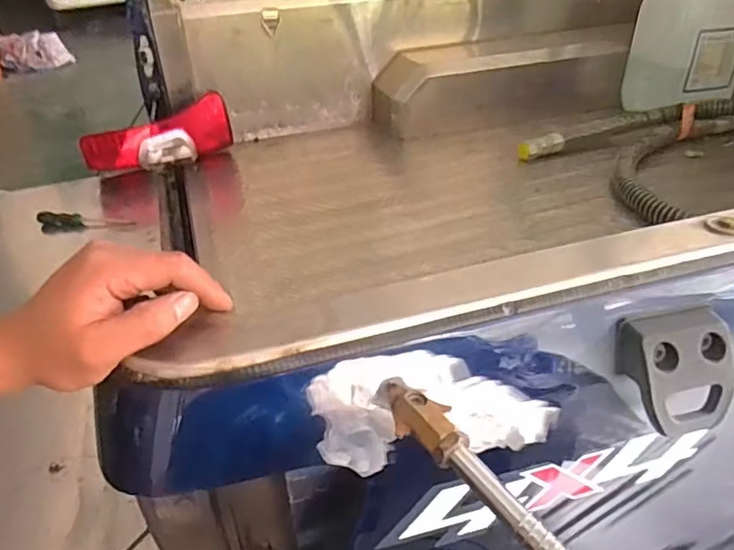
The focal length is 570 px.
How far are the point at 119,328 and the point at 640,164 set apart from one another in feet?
5.218

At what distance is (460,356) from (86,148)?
1524mm

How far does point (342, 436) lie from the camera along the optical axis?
1.262ft

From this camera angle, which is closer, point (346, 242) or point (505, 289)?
point (505, 289)

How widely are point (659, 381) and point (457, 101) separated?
1.486 metres

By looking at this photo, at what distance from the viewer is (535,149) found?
160.8 cm

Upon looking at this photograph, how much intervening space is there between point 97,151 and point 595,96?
154.4cm

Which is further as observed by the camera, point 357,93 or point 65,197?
point 357,93

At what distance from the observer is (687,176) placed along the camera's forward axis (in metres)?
1.570

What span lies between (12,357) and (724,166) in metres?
1.762

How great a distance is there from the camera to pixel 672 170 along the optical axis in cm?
158.5

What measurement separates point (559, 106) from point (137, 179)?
4.434 ft

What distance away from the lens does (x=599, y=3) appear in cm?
193.9

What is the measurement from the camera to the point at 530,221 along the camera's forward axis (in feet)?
4.641

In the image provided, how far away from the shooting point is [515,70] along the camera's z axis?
69.34 inches

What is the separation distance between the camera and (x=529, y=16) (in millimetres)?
2107

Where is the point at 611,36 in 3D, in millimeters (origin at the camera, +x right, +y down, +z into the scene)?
(860, -844, 2050)

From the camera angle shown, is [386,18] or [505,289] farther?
[386,18]

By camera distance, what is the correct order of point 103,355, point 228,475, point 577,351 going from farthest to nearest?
point 577,351
point 228,475
point 103,355

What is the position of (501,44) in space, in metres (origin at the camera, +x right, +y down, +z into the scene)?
(0.515, -0.887, 2.215)

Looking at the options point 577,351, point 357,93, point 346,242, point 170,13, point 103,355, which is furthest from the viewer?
point 357,93

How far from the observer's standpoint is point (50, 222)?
1.469m

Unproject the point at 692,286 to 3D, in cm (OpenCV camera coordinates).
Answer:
(23.8, 0.8, 42.7)
